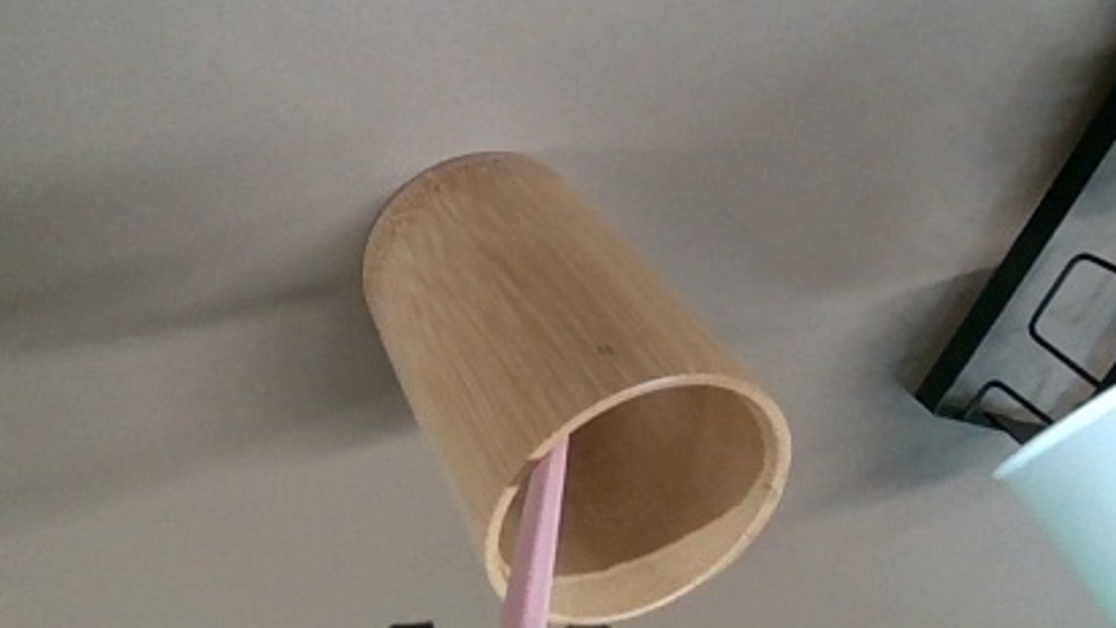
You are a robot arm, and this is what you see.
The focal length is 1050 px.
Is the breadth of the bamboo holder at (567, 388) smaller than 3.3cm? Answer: no
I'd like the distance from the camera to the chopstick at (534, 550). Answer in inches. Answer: Somewhere near 7.7in.
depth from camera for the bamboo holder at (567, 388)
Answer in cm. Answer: Close to 23.6cm.
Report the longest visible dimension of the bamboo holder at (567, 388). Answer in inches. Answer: Roughly 5.7in.
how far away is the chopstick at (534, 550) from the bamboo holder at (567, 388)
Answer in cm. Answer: About 4.9cm apart.
